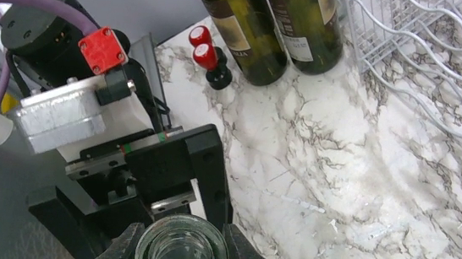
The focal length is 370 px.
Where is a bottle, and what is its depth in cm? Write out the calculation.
Position in the image: (302, 0)
Edge pixels: (279, 28), (336, 18)
Span in the image = sqrt((336 - 279)^2 + (28 - 18)^2) = 58 px
Real span ≈ 7.2 cm
Depth = focal length * real span / span in the image = 370 * 7.2 / 58 = 45.9 cm
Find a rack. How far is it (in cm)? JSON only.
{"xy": [401, 8], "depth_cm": 51.9}
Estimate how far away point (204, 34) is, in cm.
57.5
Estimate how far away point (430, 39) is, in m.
0.48
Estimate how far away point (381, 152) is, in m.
0.45
